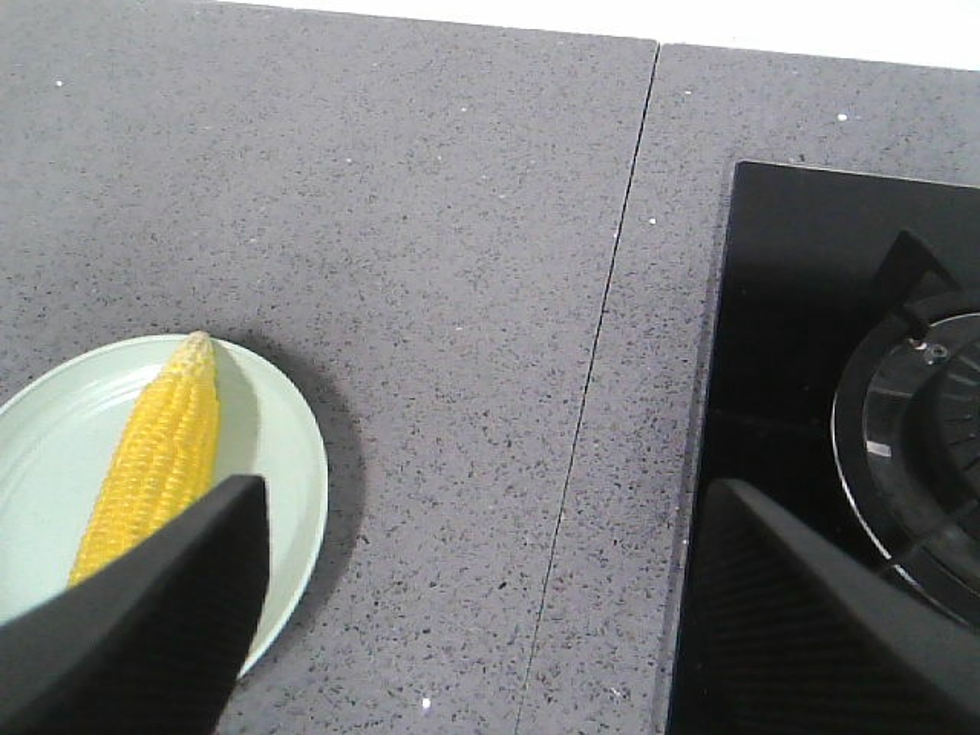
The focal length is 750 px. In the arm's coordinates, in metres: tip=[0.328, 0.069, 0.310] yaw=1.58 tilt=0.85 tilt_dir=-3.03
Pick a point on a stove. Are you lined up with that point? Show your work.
Stove: at (858, 385)
Going straight down, the gripper lands at: (540, 659)
Error right in the image ≈ 0.159 m
Error up in the image ≈ 0.126 m
Image right, in the arm's axes = (cos(yaw), sin(yaw)) = (cos(1.58), sin(1.58)) = (-0.009, 1.000)
Image up, in the arm's axes = (-sin(yaw), cos(yaw)) = (-1.000, -0.009)
Move = error right × image right + error up × image up = 0.159 × (-0.009, 1.000) + 0.126 × (-1.000, -0.009) = (-0.127, 0.158) m
New position = tip + move = (0.328, 0.069) + (-0.127, 0.158) = (0.201, 0.227) m
Length of the move = √((-0.127)² + 0.158²) = 0.203 m
Lined up (within 0.02 m)? 0.203 ≥ 0.02, so no
